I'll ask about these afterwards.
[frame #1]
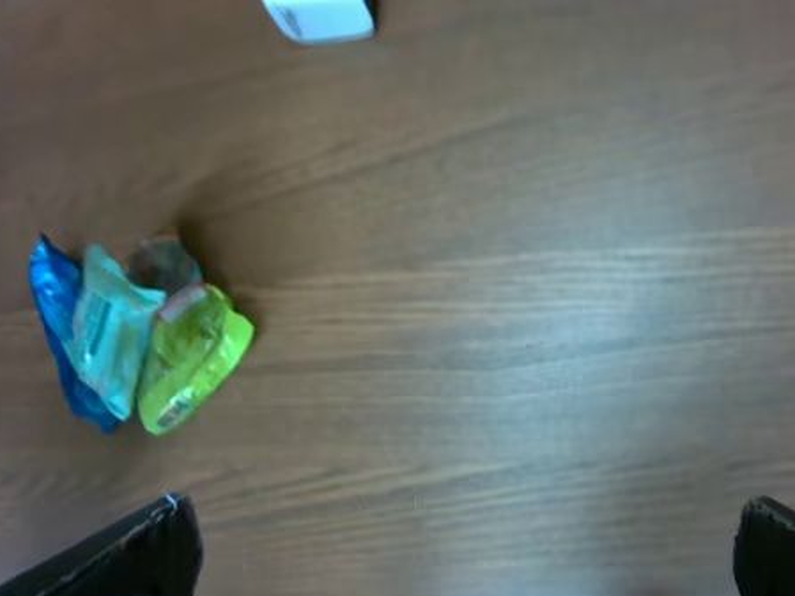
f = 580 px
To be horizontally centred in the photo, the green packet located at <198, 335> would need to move right.
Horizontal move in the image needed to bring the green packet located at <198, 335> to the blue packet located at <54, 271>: left.
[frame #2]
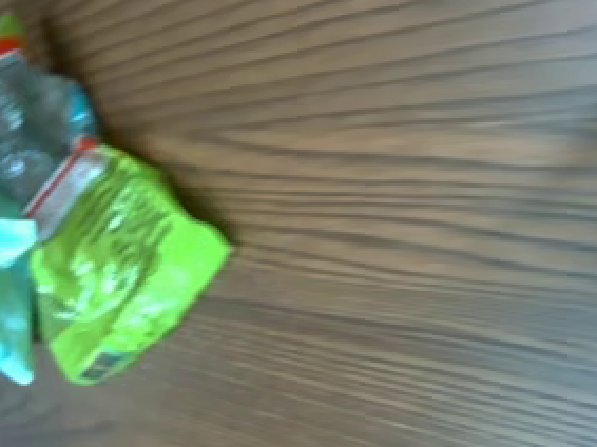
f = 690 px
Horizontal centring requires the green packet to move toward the right.
